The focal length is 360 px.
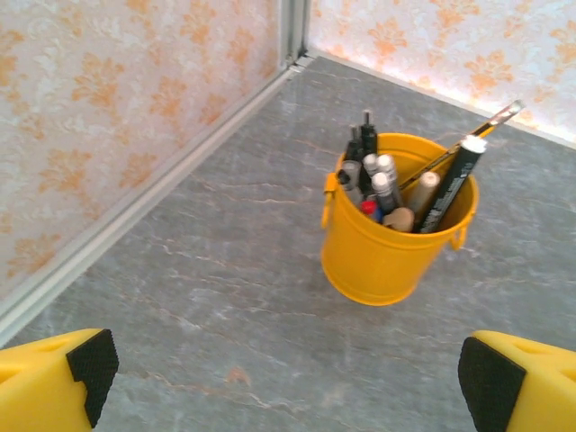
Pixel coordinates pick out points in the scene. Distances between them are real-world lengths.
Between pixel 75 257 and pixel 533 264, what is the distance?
1.437ft

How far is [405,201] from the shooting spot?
0.274m

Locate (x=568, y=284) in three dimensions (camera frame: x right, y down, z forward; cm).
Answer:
(26.2, 6.3, 32.3)

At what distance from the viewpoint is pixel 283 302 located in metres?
0.308

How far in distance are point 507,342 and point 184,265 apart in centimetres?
28.6

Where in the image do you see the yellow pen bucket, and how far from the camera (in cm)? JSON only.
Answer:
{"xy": [391, 256], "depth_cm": 24.0}

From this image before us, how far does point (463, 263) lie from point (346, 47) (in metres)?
0.381

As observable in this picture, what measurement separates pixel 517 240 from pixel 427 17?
1.000ft

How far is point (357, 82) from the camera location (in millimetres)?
500

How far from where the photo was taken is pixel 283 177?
15.45 inches

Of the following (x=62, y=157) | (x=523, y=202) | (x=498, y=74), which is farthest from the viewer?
(x=498, y=74)

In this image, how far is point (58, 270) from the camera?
32.2 centimetres

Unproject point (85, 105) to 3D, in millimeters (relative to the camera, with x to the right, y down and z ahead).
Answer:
(-182, -102, 323)

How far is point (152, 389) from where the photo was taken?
0.873 feet

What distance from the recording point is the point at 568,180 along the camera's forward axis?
398 mm

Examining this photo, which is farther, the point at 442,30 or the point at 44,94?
the point at 442,30

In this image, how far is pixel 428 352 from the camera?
286 millimetres

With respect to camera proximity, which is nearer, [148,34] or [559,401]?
[559,401]
